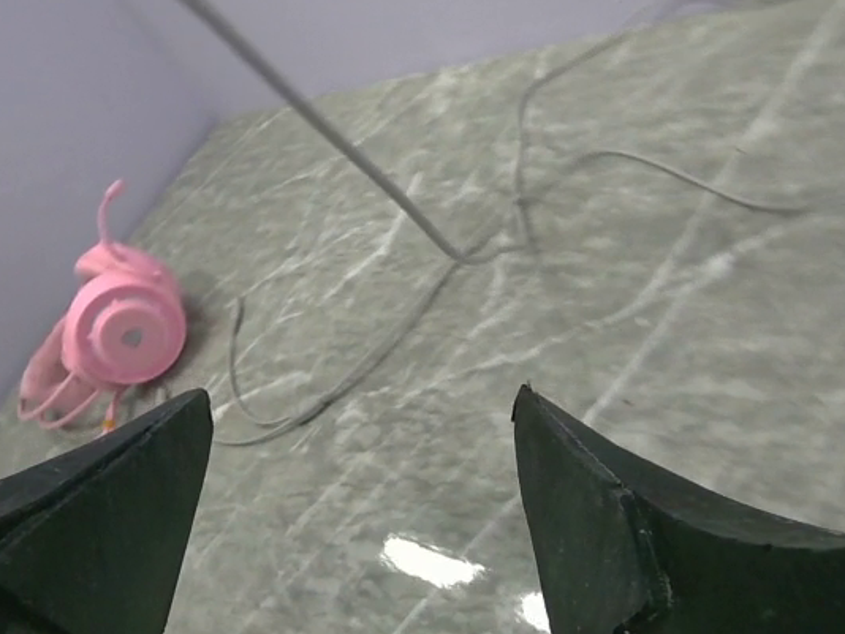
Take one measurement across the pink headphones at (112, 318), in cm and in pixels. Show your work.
True span ≈ 10.1 cm
Opposite edges: (73, 301), (180, 349)
Span in pixels = √((180 − 73)² + (349 − 301)²) = 117 px
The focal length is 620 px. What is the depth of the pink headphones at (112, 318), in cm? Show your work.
Distance from the camera = focal length × true span / span in pixels = 620 × 10.1 / 117 = 53.5 cm
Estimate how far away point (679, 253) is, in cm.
38.3
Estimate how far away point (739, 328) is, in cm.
33.4
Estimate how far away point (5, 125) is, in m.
0.74
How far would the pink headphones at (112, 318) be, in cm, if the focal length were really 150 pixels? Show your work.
Distance from the camera = focal length × true span / span in pixels = 150 × 10.1 / 117 = 12.9 cm
